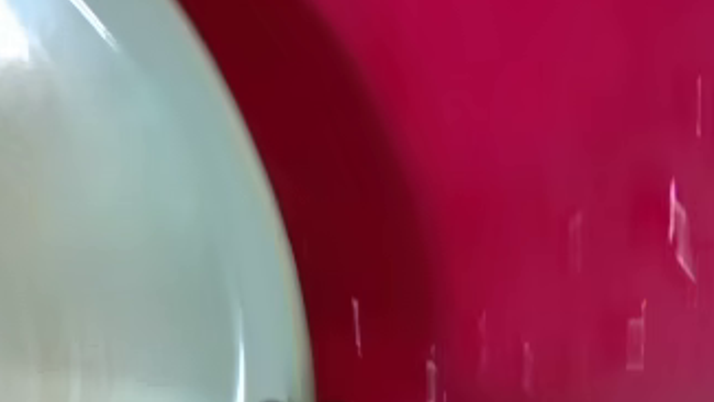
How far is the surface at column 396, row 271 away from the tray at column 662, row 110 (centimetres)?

approx. 4.3 cm

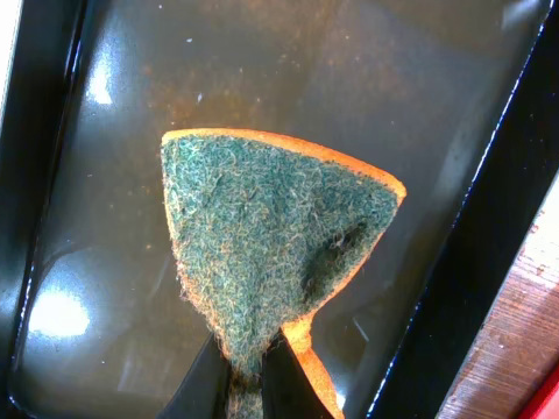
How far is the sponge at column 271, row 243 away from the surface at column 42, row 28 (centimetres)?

approx. 10.4 cm

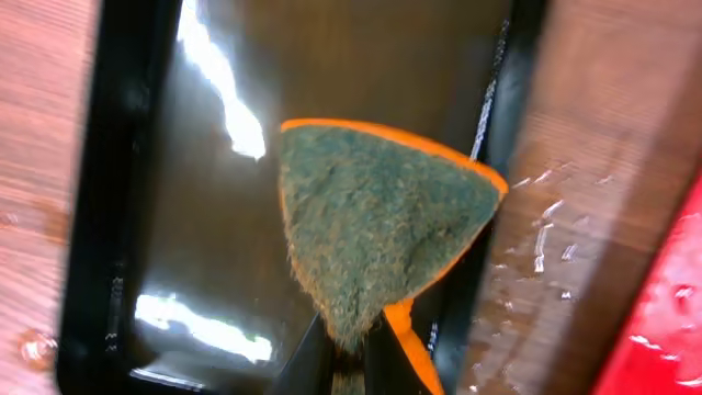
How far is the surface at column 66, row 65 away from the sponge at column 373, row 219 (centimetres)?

approx. 20.9 cm

